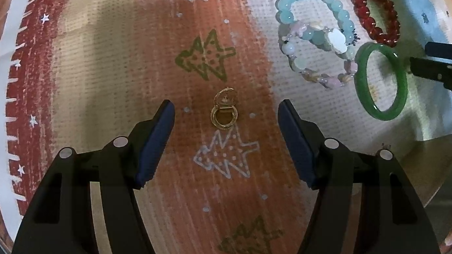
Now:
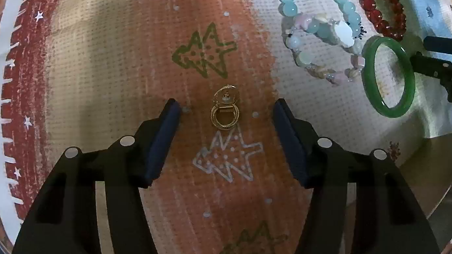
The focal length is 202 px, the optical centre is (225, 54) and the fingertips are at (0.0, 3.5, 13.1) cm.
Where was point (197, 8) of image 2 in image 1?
[199, 15]
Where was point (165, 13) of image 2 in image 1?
[169, 20]
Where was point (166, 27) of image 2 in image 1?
[169, 32]
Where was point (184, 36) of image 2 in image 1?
[186, 42]
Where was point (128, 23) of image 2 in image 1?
[134, 28]
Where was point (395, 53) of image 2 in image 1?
[388, 59]
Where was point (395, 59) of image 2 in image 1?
[388, 64]
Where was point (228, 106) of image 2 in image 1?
[228, 107]
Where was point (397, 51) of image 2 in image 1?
[390, 57]
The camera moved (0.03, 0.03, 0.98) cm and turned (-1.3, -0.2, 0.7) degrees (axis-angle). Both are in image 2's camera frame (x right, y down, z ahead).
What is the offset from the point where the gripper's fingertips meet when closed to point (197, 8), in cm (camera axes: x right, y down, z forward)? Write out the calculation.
Match in image 1: (199, 15)
Lens distortion: small
Without the rotation = (199, 15) rotated by (1.3, 0.2, -0.7) degrees = (199, 11)
Parallax in y = 11 − 8 = 3 px, too small to triangulate
Depth by eye ≈ 14.4 cm
Right of the camera ≈ -2.1 cm
Down from the camera ≈ -3.4 cm
From the fingertips = (right, down, depth) − fingertips = (-2.1, -3.4, 14.4) − (0.0, 3.5, 13.1) = (-2.1, -6.9, 1.3) cm
Between the fingers? no
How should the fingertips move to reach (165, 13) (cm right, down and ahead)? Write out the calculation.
Match in image 1: (169, 20)
Lens distortion: small
Without the rotation = (169, 20) rotated by (1.3, 0.2, -0.7) degrees = (169, 16)
Parallax in x = 169 − 165 = 4 px, too small to triangulate
Depth by eye ≈ 14.2 cm
Right of the camera ≈ -4.4 cm
Down from the camera ≈ -3.0 cm
From the fingertips = (right, down, depth) − fingertips = (-4.4, -3.0, 14.2) − (0.0, 3.5, 13.1) = (-4.4, -6.5, 1.1) cm
Between the fingers? no
